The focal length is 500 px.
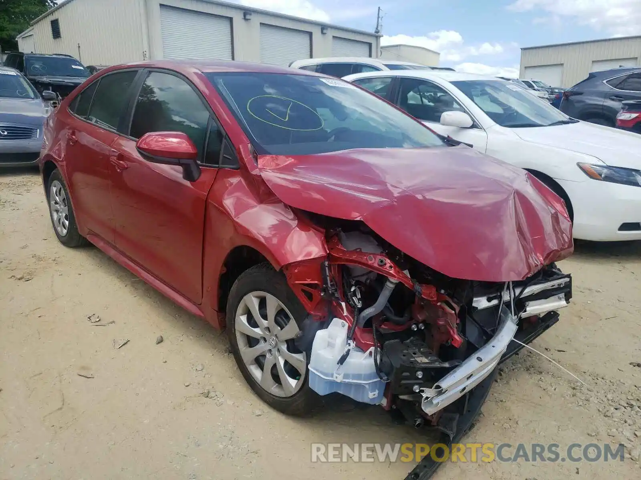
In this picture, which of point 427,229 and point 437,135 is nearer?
point 427,229

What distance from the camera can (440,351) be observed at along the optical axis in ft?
7.18

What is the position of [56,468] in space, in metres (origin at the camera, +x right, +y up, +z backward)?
(-1.14, -0.99, -2.15)

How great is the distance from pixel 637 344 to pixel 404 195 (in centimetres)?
216

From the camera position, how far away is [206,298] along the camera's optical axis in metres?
2.73

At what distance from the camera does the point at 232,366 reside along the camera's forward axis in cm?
291

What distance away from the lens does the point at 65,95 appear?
1217 cm

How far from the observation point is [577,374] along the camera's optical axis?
290 centimetres

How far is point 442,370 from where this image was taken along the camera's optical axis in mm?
2004

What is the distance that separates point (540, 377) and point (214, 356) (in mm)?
1912

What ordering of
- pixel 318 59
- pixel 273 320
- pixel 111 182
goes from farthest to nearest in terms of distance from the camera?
pixel 318 59
pixel 111 182
pixel 273 320

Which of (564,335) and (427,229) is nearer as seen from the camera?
(427,229)

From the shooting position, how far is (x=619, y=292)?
3.98 m

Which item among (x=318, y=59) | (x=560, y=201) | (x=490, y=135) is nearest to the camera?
(x=560, y=201)

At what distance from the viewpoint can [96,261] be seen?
14.3 feet

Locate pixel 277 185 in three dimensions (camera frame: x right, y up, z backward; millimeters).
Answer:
(-194, 248, -2268)

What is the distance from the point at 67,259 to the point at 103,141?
4.63ft

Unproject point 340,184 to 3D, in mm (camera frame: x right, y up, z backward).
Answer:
(88, 247, -2223)

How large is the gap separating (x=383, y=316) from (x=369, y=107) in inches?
68.4

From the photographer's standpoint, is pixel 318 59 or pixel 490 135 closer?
pixel 490 135

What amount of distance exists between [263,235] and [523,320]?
5.00ft

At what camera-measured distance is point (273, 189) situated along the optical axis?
7.40 feet

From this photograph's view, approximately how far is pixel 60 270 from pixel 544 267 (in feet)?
12.1
